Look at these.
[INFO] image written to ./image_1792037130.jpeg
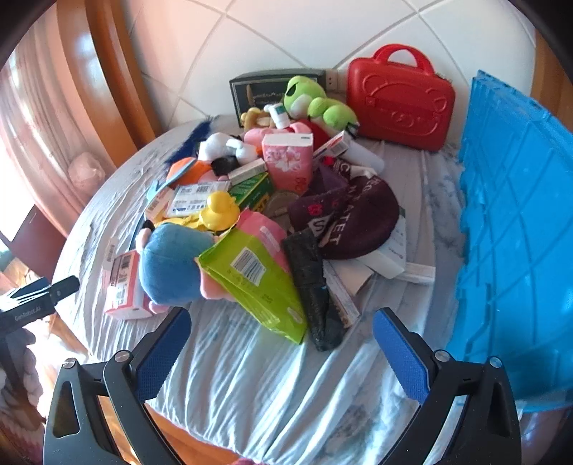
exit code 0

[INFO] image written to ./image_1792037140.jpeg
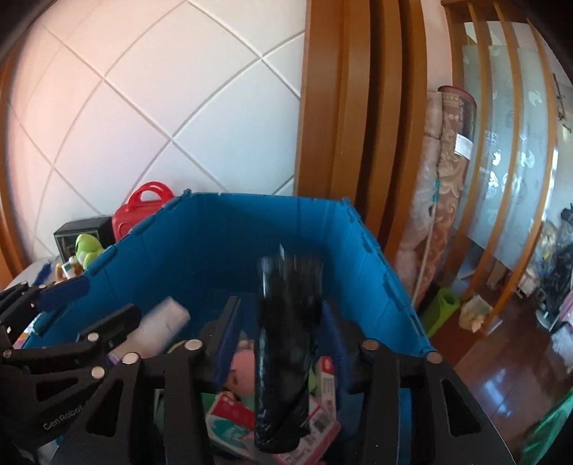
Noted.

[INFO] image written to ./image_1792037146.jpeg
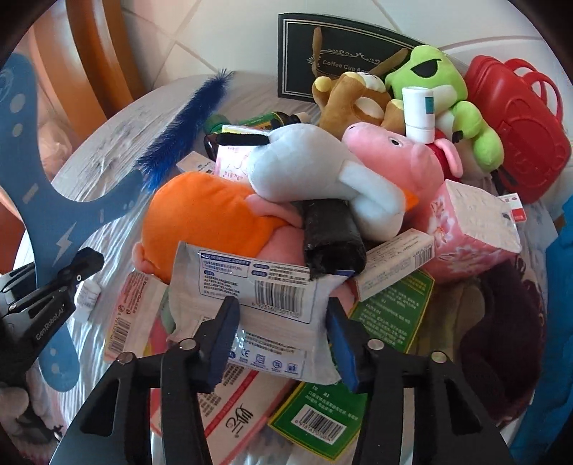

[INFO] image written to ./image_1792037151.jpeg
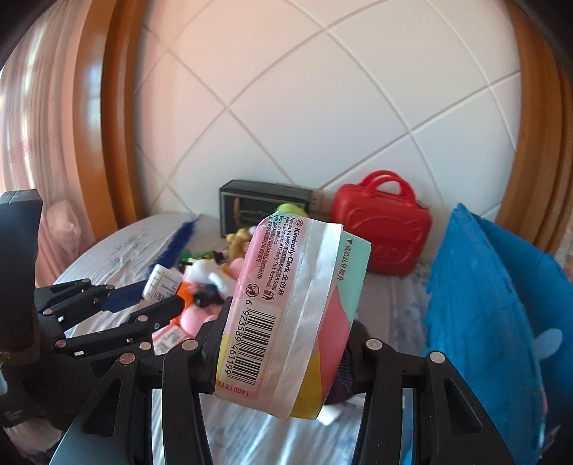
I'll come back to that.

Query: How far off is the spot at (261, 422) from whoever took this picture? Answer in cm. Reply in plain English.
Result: Maybe 28.1 centimetres.
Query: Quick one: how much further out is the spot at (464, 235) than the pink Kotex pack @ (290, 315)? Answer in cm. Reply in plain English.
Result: Something like 24.2 centimetres.
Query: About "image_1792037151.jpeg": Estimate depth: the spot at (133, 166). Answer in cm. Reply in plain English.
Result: Somewhere near 73.9 centimetres.
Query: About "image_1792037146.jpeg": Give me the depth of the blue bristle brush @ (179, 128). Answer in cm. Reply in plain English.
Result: Somewhere near 26.7 centimetres.
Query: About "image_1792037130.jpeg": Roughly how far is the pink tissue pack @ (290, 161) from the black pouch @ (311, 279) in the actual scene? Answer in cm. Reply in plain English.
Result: Somewhere around 21.9 centimetres.
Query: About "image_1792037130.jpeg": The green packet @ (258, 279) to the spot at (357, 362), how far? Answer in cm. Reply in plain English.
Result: 16.7 centimetres or so.
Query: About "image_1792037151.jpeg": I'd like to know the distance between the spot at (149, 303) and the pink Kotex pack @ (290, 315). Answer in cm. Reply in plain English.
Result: It's about 13.6 centimetres.
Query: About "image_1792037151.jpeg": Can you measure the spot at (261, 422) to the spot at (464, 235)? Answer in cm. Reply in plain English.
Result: It comes to 49.4 centimetres.
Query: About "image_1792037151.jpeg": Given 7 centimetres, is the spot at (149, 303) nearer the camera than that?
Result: no
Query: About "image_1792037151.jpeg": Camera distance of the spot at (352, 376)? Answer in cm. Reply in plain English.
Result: That's 6.5 centimetres.
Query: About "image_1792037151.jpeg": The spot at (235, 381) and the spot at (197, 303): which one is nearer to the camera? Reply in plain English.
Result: The spot at (235, 381), it seems.
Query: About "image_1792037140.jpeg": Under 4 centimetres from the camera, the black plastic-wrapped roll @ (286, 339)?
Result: no
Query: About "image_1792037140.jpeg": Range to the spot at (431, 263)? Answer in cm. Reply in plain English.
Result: It's 91.6 centimetres away.
